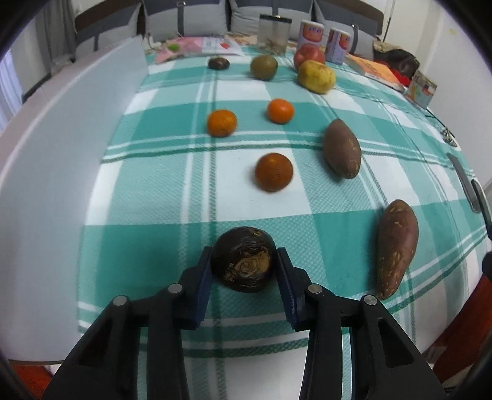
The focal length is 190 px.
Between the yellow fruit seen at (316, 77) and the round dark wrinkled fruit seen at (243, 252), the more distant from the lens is the yellow fruit.
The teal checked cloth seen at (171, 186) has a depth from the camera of 15.6 cm.
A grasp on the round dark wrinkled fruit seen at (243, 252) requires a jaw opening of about 3.6 cm.
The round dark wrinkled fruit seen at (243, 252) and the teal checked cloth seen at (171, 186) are 9.2 cm apart.
